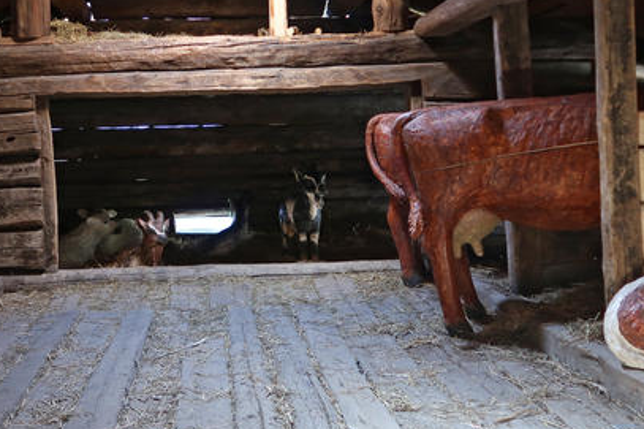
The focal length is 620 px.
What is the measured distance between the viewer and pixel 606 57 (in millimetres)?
3778

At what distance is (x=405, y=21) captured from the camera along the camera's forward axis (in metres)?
6.27

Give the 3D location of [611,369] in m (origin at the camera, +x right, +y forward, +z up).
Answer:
(1.38, 3.50, -0.74)

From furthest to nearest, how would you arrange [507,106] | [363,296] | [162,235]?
1. [162,235]
2. [363,296]
3. [507,106]

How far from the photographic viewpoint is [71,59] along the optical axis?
5.63 metres

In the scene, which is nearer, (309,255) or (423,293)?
(423,293)

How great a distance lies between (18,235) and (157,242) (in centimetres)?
246

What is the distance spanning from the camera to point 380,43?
243 inches

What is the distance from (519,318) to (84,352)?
2.85 m

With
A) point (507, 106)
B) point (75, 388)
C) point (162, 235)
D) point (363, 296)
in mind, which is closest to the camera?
point (75, 388)

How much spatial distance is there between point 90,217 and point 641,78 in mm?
6303

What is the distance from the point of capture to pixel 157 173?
921cm

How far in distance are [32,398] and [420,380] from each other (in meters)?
2.07

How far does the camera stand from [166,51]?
5.77 metres

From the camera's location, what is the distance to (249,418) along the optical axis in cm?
303

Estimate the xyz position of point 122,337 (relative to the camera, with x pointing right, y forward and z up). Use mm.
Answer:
(-1388, 4236, -853)

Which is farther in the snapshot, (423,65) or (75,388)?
(423,65)

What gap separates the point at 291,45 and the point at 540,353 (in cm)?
344

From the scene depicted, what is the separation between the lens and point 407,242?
567 centimetres

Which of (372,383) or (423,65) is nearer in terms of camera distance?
(372,383)

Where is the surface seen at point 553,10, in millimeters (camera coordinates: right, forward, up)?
(2322, 6783, 2130)

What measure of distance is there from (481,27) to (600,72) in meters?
2.75

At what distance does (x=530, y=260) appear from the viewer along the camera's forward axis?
200 inches
